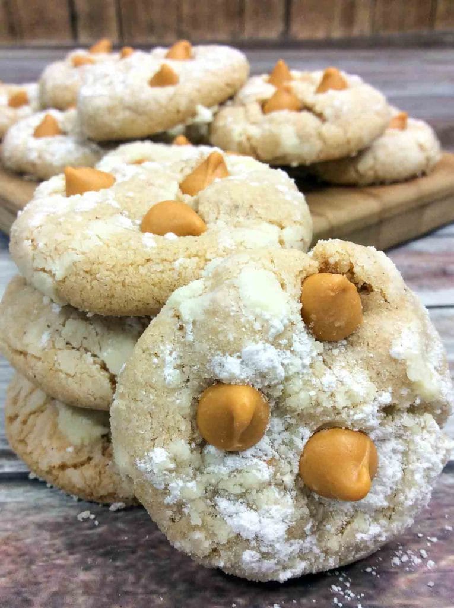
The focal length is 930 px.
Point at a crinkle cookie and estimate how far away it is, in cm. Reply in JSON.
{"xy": [151, 227], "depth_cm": 16.2}
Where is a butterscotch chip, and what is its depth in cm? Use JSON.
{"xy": [339, 464], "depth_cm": 14.0}
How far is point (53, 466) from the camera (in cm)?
16.9
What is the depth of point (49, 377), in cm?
16.3
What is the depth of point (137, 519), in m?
0.164
